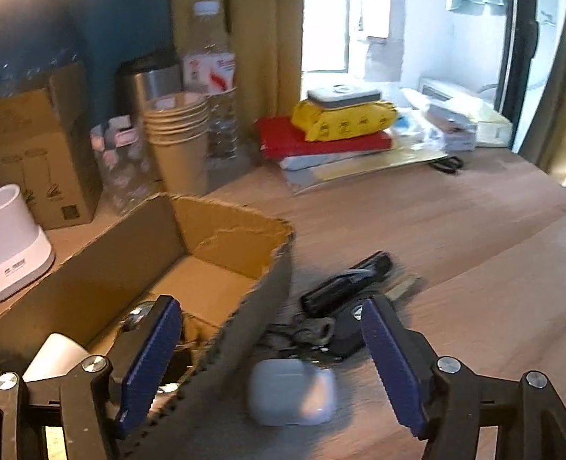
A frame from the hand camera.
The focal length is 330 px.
**Can you see the black cylinder? Write 1 for yes and 0 for no.**
1

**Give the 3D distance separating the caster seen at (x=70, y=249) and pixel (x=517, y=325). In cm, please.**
I can't find the caster in this picture.

**Where along the depth axis is the white earbud case, counting from the camera? In cm, please.**
roughly 17.6 cm

**Check whether the camera can see a black car key. Write 1 for yes and 0 for no.**
1

**Which one is deeper in the image, the yellow pack or pixel (x=350, y=452)?**
the yellow pack

